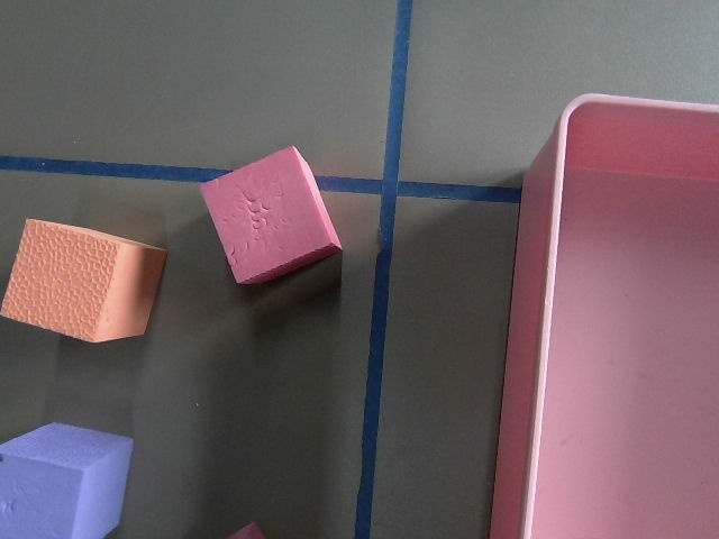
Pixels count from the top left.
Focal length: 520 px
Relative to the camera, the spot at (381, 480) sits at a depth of 34.6 centimetres.
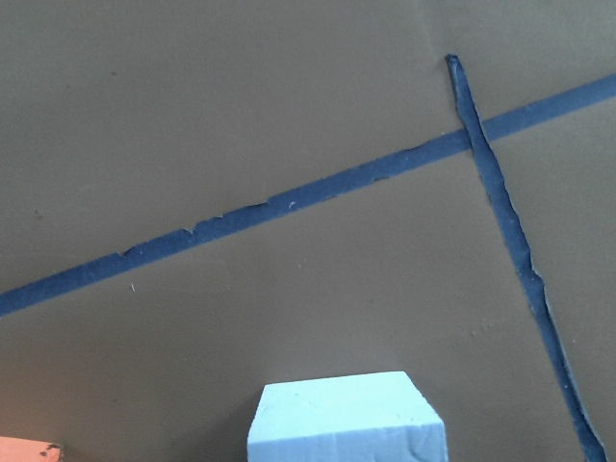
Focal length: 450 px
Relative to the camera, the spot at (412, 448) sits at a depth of 13.8 centimetres.
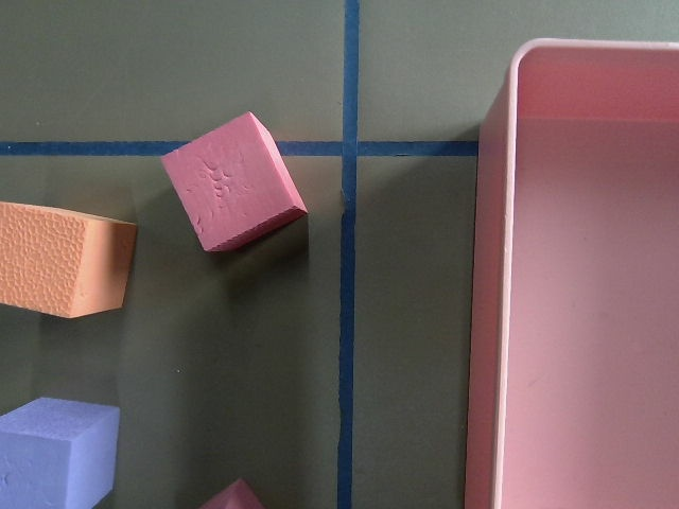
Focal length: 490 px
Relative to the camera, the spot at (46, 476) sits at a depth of 29.5 centimetres.
